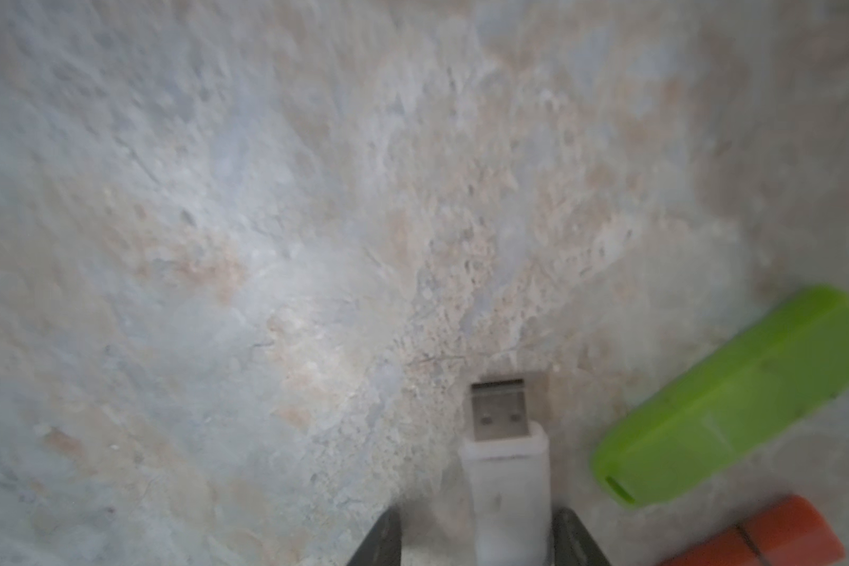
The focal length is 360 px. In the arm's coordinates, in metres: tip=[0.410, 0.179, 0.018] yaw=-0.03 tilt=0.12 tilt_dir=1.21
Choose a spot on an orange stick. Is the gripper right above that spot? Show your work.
Orange stick: pixel (735, 557)
Where the gripper would land: (478, 524)
Gap right in the picture ≈ 0.065 m
Gap up in the picture ≈ -0.002 m
Picture right, in the arm's axes = (cos(yaw), sin(yaw)) = (cos(-0.03), sin(-0.03)) = (1.000, -0.030)
Picture up, in the arm's axes = (-sin(yaw), cos(yaw)) = (0.030, 1.000)
Move = gap right × picture right + gap up × picture up = 0.065 × (1.000, -0.030) + (-0.002) × (0.030, 1.000) = (0.065, -0.004) m
Goal = tip + move = (0.410, 0.179) + (0.065, -0.004) = (0.475, 0.175) m
Distance to move = √(0.065² + (-0.004)²) = 0.065 m
Lined up (within 0.02 m)? 0.065 ≥ 0.02, so no
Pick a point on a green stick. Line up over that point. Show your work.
Green stick: pixel (740, 397)
Where the gripper would land: (478, 524)
Gap right in the picture ≈ 0.052 m
Gap up in the picture ≈ 0.044 m
Picture right, in the arm's axes = (cos(yaw), sin(yaw)) = (cos(-0.03), sin(-0.03)) = (1.000, -0.030)
Picture up, in the arm's axes = (-sin(yaw), cos(yaw)) = (0.030, 1.000)
Move = gap right × picture right + gap up × picture up = 0.052 × (1.000, -0.030) + 0.044 × (0.030, 1.000) = (0.053, 0.042) m
Goal = tip + move = (0.410, 0.179) + (0.053, 0.042) = (0.463, 0.221) m
Distance to move = √(0.053² + 0.042²) = 0.068 m
Lined up before the move (within 0.02 m)? 0.068 ≥ 0.02, so no
